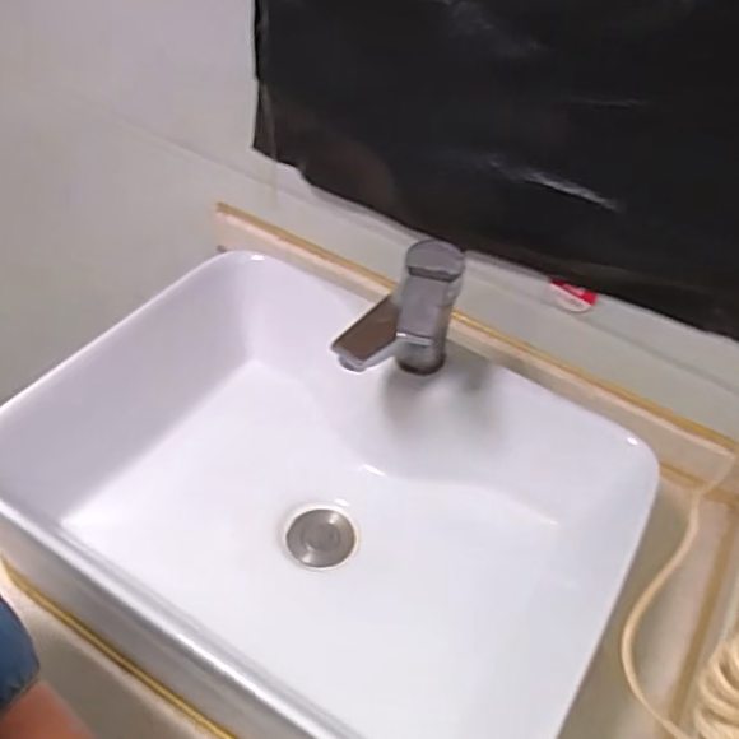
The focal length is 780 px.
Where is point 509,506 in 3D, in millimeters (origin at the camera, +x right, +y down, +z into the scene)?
(130, 127, 723)

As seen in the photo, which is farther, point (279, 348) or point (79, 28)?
point (79, 28)

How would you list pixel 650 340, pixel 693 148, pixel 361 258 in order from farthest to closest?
pixel 361 258, pixel 650 340, pixel 693 148

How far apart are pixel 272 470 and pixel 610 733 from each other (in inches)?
14.42

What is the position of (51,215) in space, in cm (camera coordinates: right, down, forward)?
(-59.7, -28.8, 146.2)

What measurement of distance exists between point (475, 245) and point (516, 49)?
20.3 cm

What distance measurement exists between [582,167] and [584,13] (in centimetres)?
12.3

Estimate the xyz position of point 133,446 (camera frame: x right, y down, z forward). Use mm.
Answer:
(-223, 73, 733)

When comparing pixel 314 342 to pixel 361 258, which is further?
pixel 361 258

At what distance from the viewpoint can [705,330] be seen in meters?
0.722

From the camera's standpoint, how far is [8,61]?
1.202 meters

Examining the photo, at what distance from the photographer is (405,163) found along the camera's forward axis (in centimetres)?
74.7

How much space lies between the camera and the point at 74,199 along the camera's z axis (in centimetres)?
142.6

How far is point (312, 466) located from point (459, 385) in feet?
0.539

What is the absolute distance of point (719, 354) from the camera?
2.421 feet

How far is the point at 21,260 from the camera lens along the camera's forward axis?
154.4 centimetres

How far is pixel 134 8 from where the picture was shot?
3.293 ft

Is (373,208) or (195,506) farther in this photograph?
(373,208)

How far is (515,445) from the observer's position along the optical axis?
28.22 inches

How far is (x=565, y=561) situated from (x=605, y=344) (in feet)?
0.792

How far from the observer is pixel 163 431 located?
0.755 metres

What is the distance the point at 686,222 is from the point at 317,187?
0.400m

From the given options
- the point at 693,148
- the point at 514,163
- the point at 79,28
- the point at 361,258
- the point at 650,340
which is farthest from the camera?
the point at 79,28
